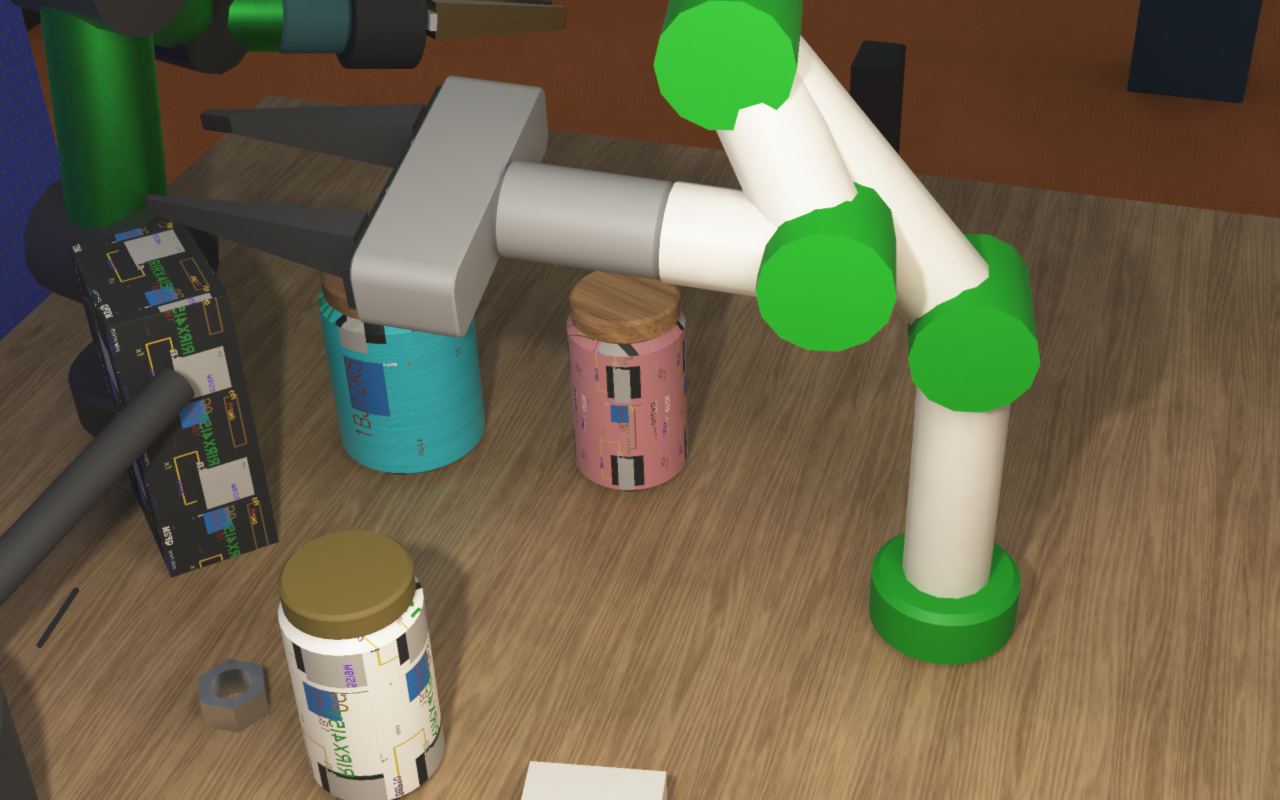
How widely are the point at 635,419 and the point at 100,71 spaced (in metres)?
0.352

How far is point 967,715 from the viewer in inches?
33.41

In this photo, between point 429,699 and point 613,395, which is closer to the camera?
point 429,699

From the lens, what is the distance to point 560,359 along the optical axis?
1.111 metres

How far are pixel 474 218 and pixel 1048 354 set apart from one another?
500mm

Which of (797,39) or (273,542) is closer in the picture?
(797,39)

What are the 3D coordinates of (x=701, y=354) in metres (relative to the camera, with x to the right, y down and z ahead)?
(0.040, -0.030, 1.110)

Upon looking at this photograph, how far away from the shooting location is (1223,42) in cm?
309.2

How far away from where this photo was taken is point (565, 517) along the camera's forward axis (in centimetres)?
98.2

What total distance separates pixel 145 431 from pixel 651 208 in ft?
0.949

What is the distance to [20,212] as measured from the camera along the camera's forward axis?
5.015ft

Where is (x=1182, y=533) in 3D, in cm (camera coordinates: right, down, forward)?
(30.4, 7.5, 95.4)

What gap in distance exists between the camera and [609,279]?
962 millimetres

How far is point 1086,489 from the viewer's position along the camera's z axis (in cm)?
98.7

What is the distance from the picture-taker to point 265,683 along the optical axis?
87.3 centimetres

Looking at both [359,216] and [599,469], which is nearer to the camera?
[359,216]

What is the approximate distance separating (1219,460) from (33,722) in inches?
26.70
